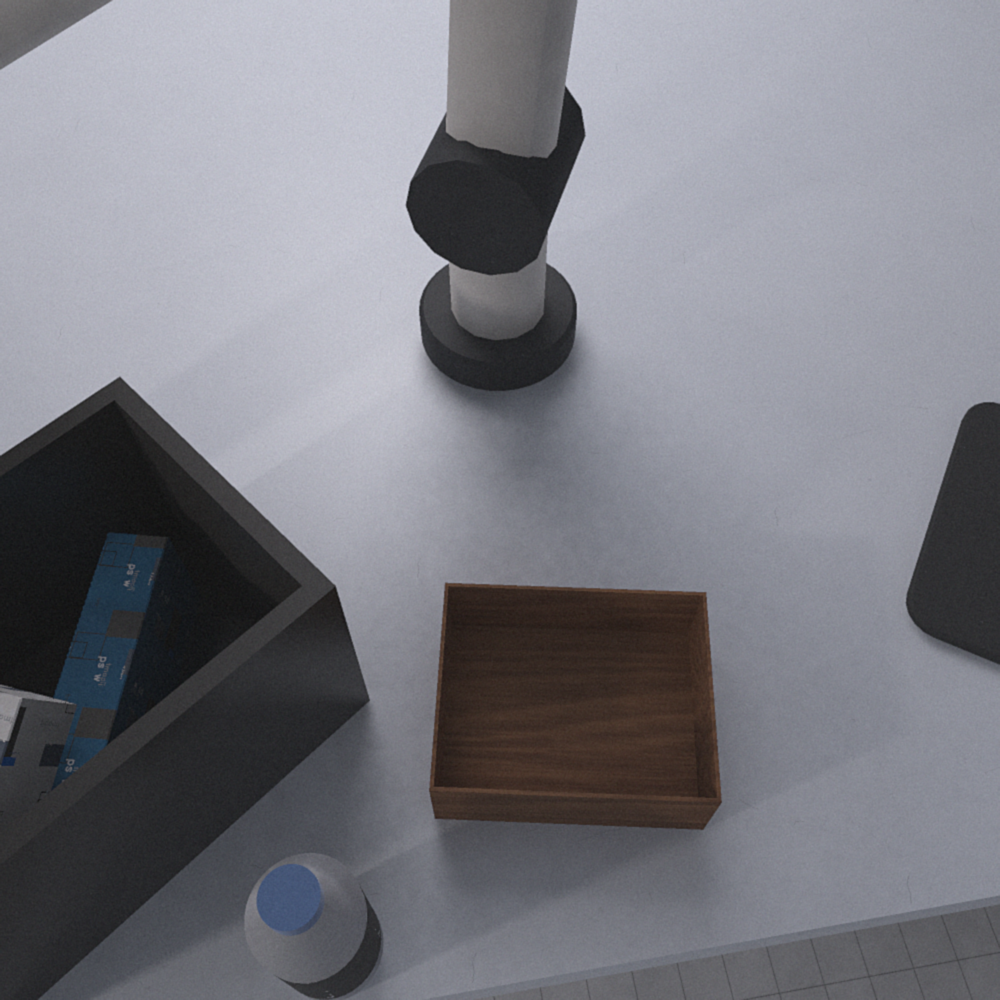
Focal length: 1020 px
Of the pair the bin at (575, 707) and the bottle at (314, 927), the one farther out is the bin.
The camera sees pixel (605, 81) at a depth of 1.029 m.
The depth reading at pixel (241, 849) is 0.635 m.
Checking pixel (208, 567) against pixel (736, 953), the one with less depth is pixel (208, 567).
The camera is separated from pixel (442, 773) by 0.657 m.
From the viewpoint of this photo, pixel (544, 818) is 0.634 m away.
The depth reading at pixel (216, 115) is 1.001 m.
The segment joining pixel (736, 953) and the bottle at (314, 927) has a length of 1.004 m.
